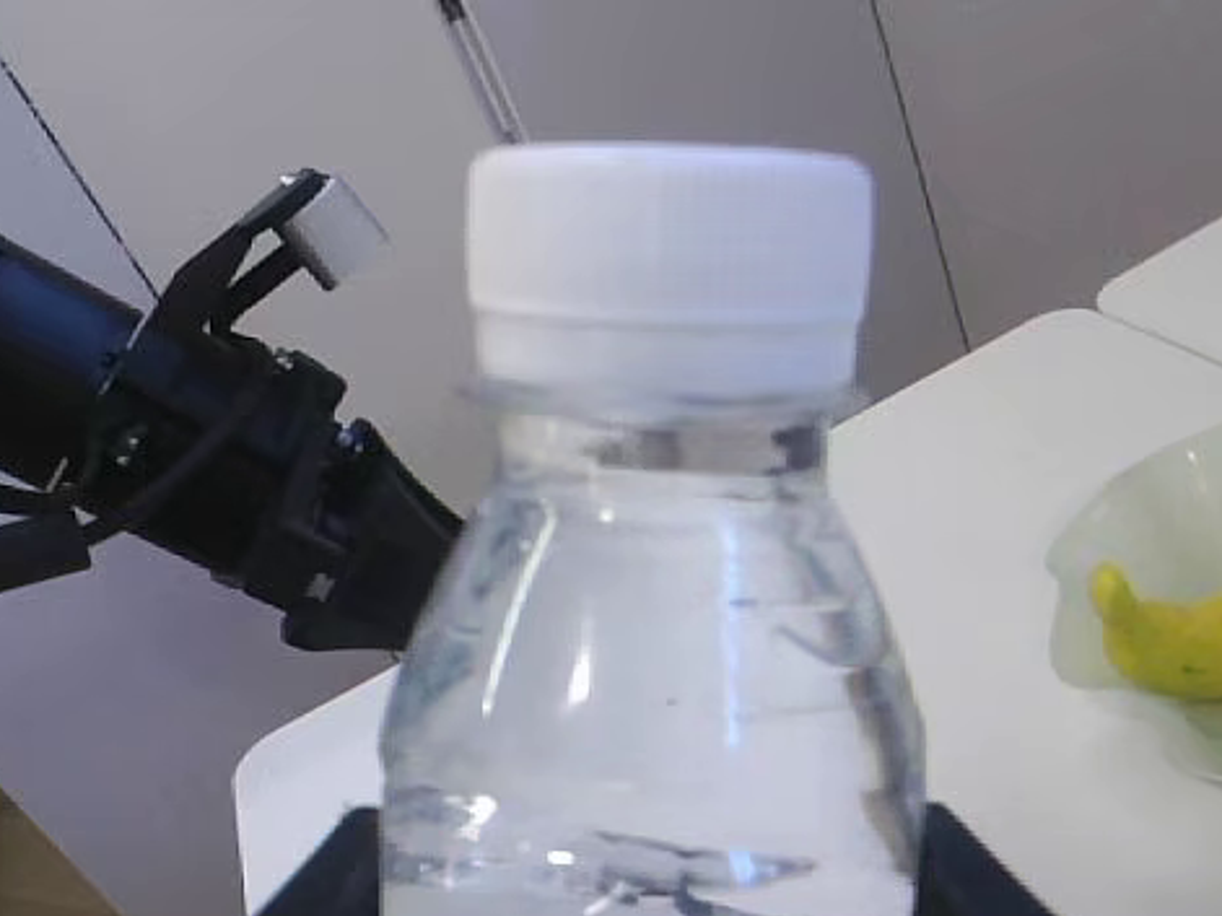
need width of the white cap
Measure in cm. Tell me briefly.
Best guess: 1.7 cm.

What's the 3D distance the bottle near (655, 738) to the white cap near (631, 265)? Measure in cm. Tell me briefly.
3.5 cm

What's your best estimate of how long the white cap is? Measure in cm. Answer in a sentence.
It comes to about 3.0 cm.

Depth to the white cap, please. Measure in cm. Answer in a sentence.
I'd estimate 9.1 cm.

